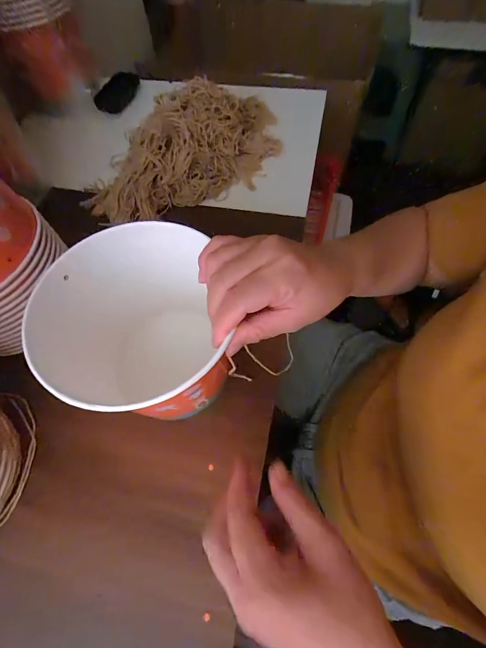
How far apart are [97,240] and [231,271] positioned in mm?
133

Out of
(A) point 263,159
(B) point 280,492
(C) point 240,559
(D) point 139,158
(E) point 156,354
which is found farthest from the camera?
(A) point 263,159

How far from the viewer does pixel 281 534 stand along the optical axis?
18.3 cm

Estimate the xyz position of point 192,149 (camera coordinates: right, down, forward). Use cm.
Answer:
(-7.4, -25.4, 44.1)

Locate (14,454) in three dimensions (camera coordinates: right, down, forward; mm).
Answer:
(-224, 129, 297)

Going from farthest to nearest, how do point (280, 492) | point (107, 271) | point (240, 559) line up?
point (107, 271) > point (280, 492) > point (240, 559)

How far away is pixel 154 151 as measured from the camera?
0.443 meters

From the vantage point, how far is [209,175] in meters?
0.460

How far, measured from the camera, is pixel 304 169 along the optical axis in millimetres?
516

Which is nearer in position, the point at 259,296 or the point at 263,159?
the point at 259,296

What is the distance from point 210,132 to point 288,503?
0.487 m

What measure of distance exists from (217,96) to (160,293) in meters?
0.370

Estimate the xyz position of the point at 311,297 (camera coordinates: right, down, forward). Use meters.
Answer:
(0.047, -0.018, 0.209)

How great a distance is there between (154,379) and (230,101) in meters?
0.455

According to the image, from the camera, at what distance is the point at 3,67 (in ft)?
1.544

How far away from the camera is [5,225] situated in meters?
0.281

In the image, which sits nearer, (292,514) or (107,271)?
(292,514)

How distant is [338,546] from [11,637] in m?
0.295

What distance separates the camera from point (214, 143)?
46.0 centimetres

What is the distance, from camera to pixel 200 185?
1.489 ft

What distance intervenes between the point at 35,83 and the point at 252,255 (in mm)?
578

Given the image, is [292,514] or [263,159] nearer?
[292,514]

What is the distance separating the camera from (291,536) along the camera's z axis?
0.182 meters
